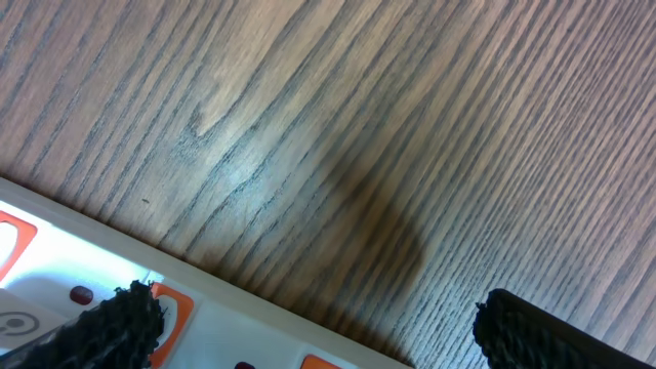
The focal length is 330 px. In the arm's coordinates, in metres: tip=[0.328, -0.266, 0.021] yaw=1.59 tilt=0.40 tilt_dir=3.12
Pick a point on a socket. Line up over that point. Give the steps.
Socket: at (257, 333)
Going straight down, the gripper lands at: (323, 273)
Gap right in the picture ~ -0.020 m
Gap up in the picture ~ -0.014 m
Picture right, in the arm's axes = (cos(yaw), sin(yaw)) = (cos(1.59), sin(1.59)) = (-0.019, 1.000)
Picture up, in the arm's axes = (-sin(yaw), cos(yaw)) = (-1.000, -0.019)
Move = gap right * picture right + gap up * picture up = -0.020 * (-0.019, 1.000) + (-0.014) * (-1.000, -0.019) = (0.014, -0.020) m
Goal = tip + move = (0.328, -0.266) + (0.014, -0.020) = (0.342, -0.286) m
Distance to move = sqrt(0.014**2 + (-0.020)**2) = 0.024 m
Lined up already (within 0.02 m)? 0.024 >= 0.02, so no
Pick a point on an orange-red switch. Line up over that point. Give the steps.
Orange-red switch: at (169, 306)
Going straight down, the gripper lands at: (323, 273)
Gap right in the picture ~ -0.048 m
Gap up in the picture ~ -0.005 m
Picture right, in the arm's axes = (cos(yaw), sin(yaw)) = (cos(1.59), sin(1.59)) = (-0.019, 1.000)
Picture up, in the arm's axes = (-sin(yaw), cos(yaw)) = (-1.000, -0.019)
Move = gap right * picture right + gap up * picture up = -0.048 * (-0.019, 1.000) + (-0.005) * (-1.000, -0.019) = (0.006, -0.048) m
Goal = tip + move = (0.328, -0.266) + (0.006, -0.048) = (0.334, -0.314) m
Distance to move = sqrt(0.006**2 + (-0.048)**2) = 0.048 m
Lined up already (within 0.02 m)? 0.048 >= 0.02, so no
